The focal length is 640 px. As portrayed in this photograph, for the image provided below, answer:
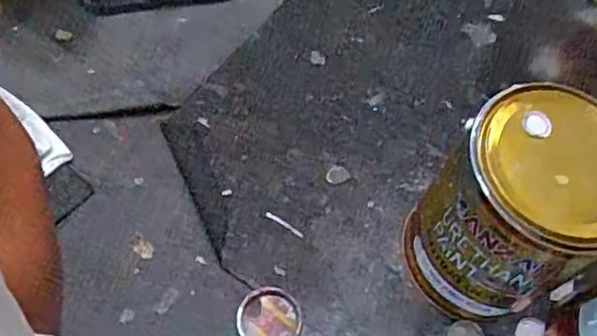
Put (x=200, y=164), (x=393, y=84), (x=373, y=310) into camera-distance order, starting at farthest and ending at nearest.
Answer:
(x=393, y=84)
(x=200, y=164)
(x=373, y=310)

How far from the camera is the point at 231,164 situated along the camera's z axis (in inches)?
29.46

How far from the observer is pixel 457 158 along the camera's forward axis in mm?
735

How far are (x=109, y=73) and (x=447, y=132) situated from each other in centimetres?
42.2

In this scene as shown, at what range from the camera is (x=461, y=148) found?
733 mm

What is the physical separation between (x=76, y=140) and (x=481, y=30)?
536mm

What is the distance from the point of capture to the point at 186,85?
805 millimetres

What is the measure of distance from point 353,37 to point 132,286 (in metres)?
0.465

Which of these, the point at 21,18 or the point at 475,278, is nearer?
the point at 475,278

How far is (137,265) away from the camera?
674 millimetres

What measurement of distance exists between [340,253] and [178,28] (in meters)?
0.373

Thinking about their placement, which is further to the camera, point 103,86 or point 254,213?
point 103,86

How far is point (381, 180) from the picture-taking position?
0.751m

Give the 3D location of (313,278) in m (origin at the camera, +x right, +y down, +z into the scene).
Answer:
(0.016, 0.117, 0.676)

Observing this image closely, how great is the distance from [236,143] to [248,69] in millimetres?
114

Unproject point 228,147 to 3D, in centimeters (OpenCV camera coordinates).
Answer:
(-8.2, -2.4, 75.8)

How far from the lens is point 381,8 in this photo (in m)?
0.939

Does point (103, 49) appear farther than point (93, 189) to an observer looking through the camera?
Yes

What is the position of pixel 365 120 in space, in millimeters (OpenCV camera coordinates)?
(85, -60, 804)

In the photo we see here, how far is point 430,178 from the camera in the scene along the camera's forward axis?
29.31 inches

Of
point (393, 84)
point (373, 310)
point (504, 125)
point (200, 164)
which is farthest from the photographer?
point (393, 84)

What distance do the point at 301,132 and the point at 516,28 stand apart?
30.3 centimetres

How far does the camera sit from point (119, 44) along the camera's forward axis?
83.2 cm
